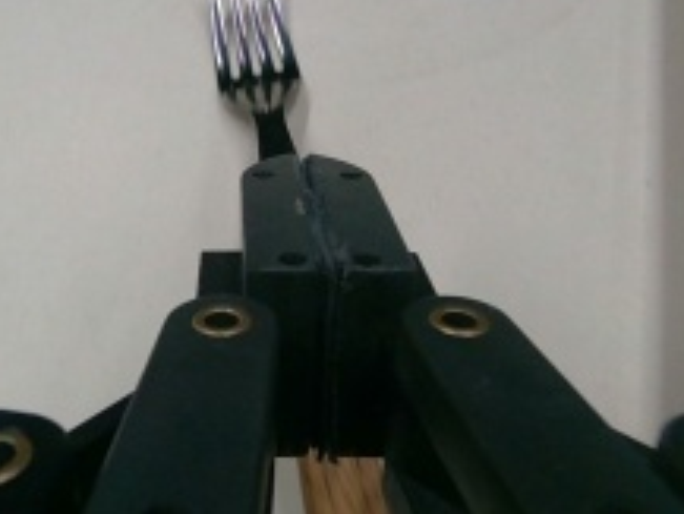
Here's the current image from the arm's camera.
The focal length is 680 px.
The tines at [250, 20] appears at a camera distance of 0.211 m.
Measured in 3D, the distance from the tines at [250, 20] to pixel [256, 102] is 0.036 m.
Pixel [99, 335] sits 0.153 m from the camera.
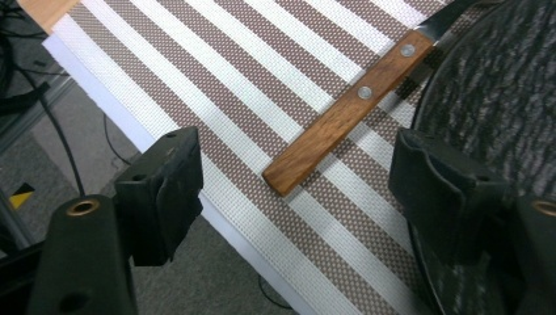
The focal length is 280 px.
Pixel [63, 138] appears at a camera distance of 0.979 m.
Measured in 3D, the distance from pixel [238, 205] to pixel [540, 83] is 0.145 m.
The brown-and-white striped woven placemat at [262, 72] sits 0.154 m from the camera.
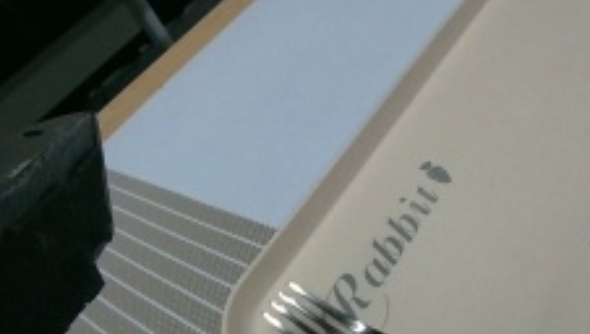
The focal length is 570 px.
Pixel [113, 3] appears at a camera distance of 1.907 m.
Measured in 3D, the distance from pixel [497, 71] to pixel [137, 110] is 0.309 m.
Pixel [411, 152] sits 0.285 m from the camera.
